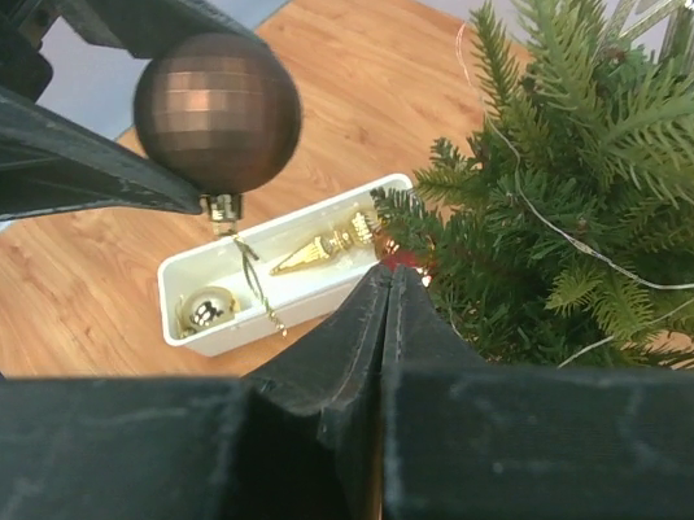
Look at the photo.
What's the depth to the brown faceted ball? Around 14.7 cm
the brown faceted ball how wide Around 4.6 cm
